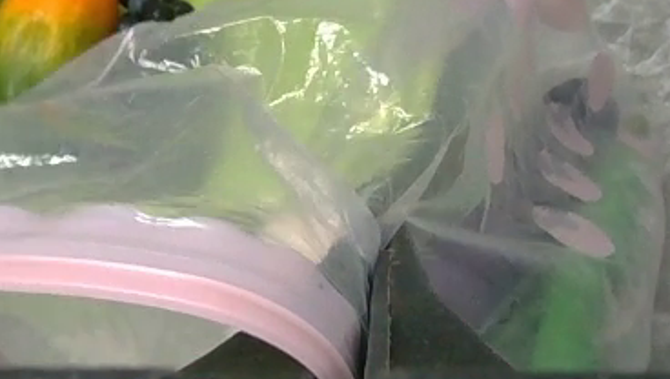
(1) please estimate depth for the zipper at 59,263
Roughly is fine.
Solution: 10 cm
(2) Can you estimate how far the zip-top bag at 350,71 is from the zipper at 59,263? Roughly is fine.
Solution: 8 cm
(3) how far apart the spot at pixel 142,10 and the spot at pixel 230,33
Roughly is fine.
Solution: 28 cm
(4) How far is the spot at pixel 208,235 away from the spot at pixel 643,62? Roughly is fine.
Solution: 37 cm
